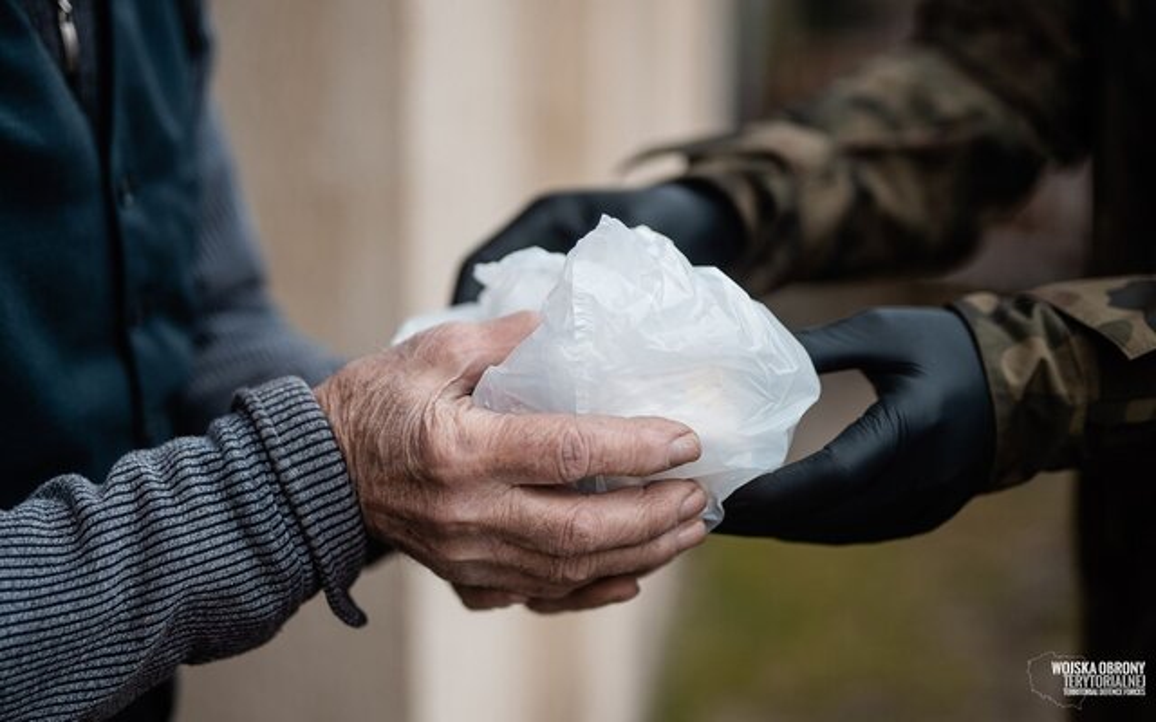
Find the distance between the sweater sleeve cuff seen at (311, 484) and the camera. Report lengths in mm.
It's 762 millimetres away.

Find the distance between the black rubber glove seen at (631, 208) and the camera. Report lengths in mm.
It's 969 millimetres away.

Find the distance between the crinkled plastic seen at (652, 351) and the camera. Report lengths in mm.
It's 759 millimetres away.

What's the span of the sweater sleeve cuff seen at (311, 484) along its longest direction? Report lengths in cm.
10.7 centimetres.

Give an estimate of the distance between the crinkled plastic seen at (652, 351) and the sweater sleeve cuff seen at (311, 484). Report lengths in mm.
Around 150 millimetres.

